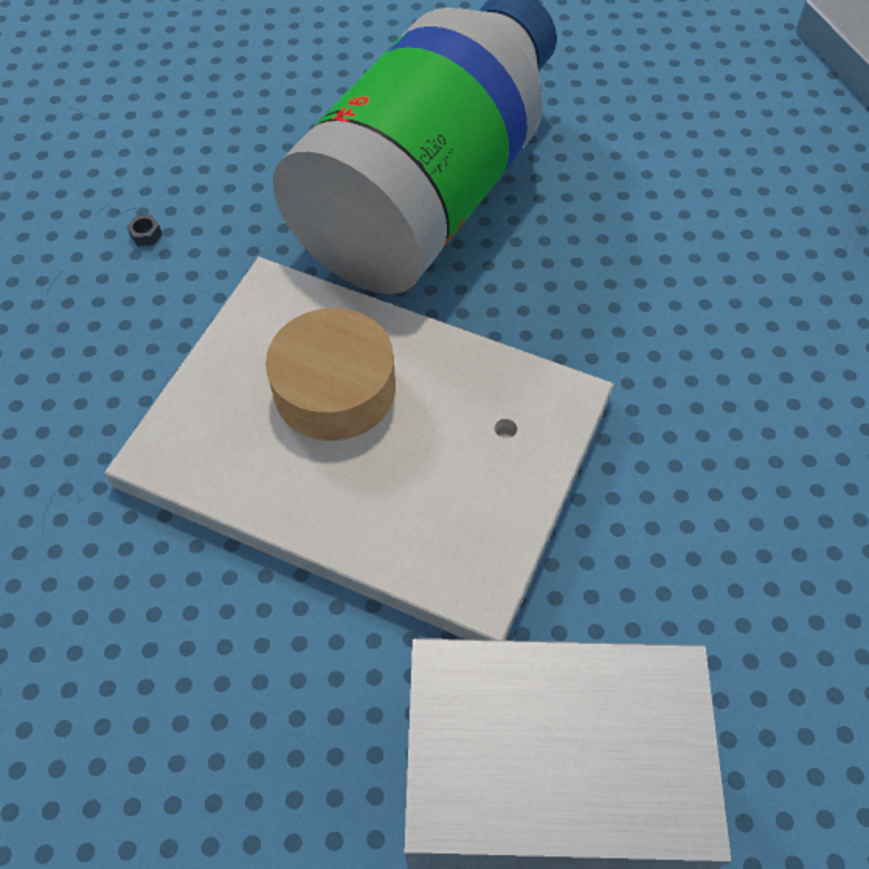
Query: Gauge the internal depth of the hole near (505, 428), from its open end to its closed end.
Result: 0.5 cm.
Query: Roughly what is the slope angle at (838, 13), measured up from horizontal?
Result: 0°.
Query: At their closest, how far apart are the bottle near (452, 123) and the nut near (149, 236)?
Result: 4.7 cm.
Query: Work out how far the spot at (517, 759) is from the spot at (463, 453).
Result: 10.1 cm.
